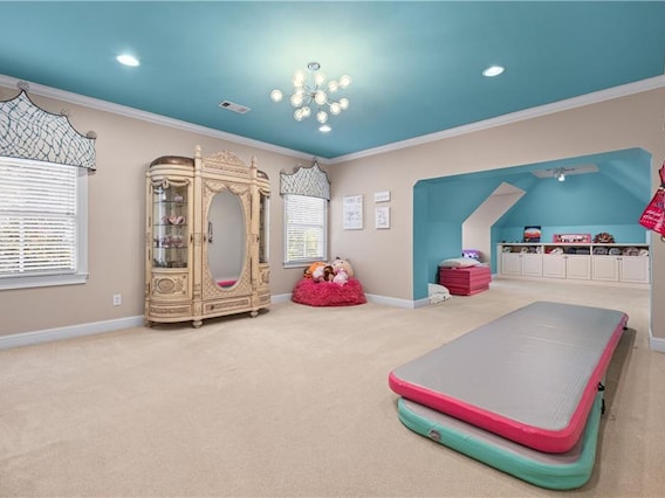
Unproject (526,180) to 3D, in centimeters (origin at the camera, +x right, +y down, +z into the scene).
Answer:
(434, -154, 781)

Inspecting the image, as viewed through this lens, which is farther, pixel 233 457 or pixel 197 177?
pixel 197 177

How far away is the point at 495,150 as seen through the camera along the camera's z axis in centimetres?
430

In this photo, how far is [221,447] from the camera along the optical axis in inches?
65.3

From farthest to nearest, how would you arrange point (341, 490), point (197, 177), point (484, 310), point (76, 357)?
1. point (484, 310)
2. point (197, 177)
3. point (76, 357)
4. point (341, 490)

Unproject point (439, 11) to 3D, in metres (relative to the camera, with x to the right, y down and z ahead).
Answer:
(0.71, -1.58, 2.28)

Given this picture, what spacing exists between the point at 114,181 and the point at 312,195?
119 inches

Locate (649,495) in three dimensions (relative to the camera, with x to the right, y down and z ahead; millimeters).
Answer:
(1257, 980, 1401)

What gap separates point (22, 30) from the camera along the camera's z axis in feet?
7.88

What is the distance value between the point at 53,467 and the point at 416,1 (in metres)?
3.19

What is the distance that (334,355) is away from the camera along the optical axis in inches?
119

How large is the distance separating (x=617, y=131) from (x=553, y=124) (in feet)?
1.91

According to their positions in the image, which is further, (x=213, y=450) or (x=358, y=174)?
(x=358, y=174)

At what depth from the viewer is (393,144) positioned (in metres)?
5.34

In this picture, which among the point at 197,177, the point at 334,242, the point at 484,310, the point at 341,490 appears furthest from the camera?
the point at 334,242

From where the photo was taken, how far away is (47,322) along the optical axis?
3347mm

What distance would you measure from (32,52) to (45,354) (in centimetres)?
255

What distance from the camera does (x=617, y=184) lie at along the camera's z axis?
7.41 metres

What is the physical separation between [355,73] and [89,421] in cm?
324

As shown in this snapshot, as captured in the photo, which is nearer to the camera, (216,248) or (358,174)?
(216,248)

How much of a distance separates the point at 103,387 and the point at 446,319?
3.78 metres

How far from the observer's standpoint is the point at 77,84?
10.5 feet

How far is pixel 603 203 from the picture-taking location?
7.85m
